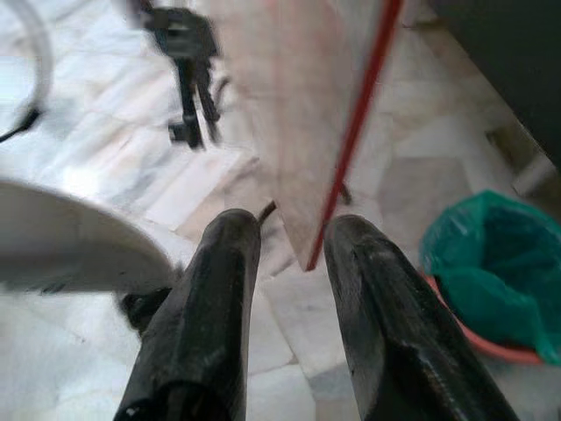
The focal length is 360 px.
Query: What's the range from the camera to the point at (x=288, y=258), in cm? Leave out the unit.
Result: 90.6
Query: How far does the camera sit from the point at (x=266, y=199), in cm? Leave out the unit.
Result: 98.5
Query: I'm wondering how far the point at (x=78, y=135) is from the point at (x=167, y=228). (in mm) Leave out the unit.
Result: 470
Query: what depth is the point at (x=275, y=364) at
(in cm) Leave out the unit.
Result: 79.3
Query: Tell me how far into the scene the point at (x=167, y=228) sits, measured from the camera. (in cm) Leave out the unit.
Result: 95.6
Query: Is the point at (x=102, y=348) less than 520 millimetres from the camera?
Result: No
